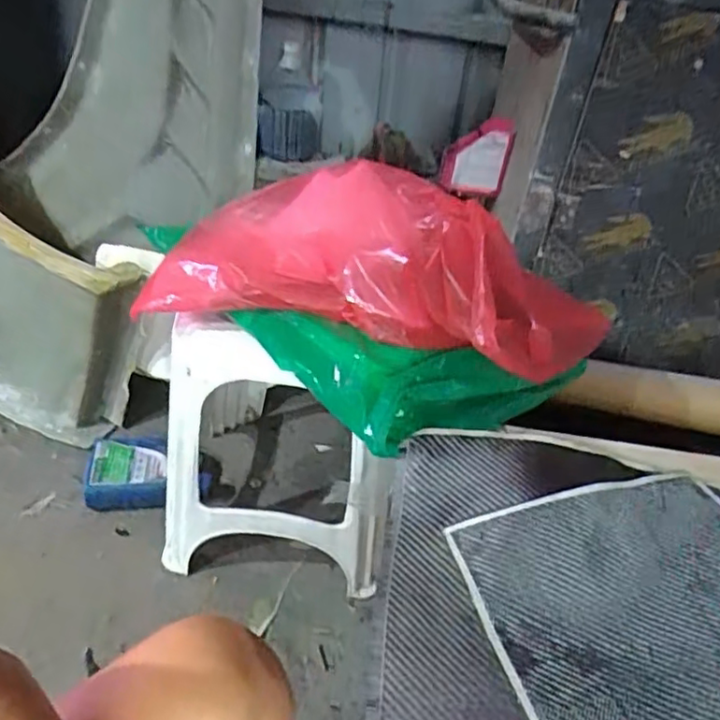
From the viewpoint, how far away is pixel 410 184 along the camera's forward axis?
0.778m

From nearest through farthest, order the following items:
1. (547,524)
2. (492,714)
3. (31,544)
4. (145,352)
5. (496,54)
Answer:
(492,714) → (547,524) → (31,544) → (145,352) → (496,54)

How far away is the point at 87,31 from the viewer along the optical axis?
3.408ft

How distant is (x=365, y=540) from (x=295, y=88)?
105.9 cm

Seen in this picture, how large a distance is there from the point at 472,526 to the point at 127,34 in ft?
3.231

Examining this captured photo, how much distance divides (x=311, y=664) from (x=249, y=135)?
2.776ft

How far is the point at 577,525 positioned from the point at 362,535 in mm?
404

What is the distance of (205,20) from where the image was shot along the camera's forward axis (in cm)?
111.0

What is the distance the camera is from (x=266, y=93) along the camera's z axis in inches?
61.25

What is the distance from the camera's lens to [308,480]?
116.1 cm

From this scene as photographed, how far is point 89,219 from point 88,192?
4.8 cm

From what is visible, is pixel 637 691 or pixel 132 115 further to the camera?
pixel 132 115

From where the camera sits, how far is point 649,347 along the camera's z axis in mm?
1204

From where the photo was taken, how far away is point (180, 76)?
109.2 centimetres

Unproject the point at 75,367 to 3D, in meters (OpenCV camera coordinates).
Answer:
(-0.505, 0.014, 1.125)

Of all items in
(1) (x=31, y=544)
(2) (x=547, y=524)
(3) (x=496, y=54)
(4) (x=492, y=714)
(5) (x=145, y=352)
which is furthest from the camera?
(3) (x=496, y=54)

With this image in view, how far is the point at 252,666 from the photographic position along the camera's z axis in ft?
1.384

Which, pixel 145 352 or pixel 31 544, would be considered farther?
pixel 145 352

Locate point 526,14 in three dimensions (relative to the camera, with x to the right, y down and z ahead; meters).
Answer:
(0.255, -0.529, 0.972)

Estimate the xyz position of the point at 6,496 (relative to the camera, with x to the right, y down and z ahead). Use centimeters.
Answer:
(-60.9, 23.6, 109.3)

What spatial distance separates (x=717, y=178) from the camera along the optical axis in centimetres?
100.4

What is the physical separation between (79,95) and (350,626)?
98.1 cm

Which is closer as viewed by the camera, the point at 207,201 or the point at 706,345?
the point at 207,201
